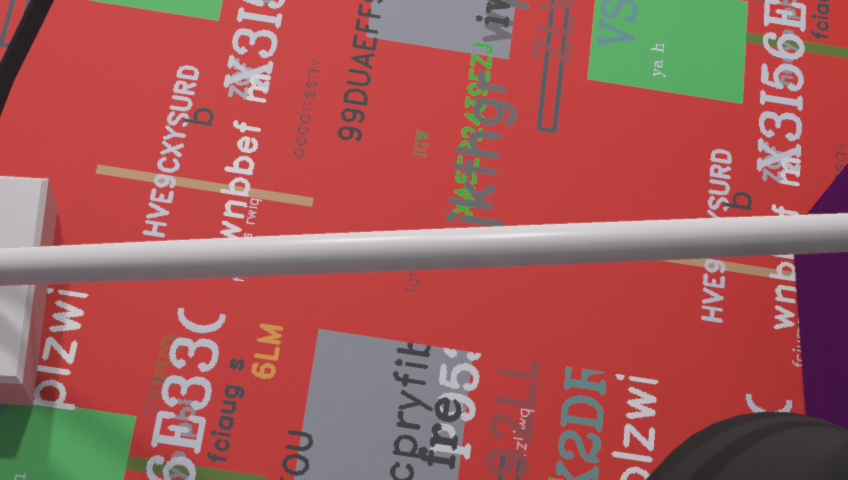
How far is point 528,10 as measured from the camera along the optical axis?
24.70 inches

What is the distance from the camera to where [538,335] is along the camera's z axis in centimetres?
57.5

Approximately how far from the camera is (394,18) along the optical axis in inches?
24.42

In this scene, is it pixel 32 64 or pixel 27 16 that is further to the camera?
pixel 32 64

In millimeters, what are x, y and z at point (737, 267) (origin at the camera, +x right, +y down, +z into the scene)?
(119, 10, 593)

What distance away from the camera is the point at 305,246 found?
33.4cm

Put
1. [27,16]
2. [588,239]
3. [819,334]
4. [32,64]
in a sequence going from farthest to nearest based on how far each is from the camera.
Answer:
[32,64] → [819,334] → [27,16] → [588,239]

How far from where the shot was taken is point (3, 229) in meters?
0.540

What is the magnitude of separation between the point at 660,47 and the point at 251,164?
6.76 inches

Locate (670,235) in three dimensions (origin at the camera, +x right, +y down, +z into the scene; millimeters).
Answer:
(53, -1, 335)

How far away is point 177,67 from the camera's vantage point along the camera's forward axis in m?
0.603

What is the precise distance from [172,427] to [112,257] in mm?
212

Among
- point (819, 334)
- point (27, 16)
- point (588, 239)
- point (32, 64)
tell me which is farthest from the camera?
point (32, 64)

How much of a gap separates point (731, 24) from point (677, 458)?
312 mm

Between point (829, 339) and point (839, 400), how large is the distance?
2.4 centimetres

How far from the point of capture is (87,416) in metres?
0.547

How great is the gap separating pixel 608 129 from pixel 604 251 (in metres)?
0.283

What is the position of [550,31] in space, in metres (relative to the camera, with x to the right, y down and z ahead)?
(0.051, -0.084, 0.625)

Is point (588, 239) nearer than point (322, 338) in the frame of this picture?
Yes

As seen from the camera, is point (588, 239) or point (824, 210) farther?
point (824, 210)

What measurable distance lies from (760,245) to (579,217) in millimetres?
253

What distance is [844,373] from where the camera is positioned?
532 millimetres

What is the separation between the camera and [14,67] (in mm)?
482
